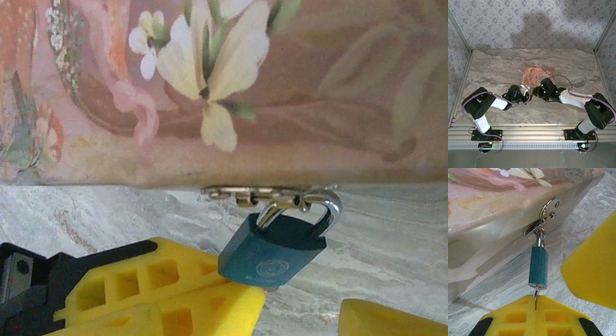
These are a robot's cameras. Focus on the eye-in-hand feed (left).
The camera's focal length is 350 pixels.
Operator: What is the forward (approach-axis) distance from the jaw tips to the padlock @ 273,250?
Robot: Approx. 1.0 centimetres
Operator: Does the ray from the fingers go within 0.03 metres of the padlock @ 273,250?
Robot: Yes
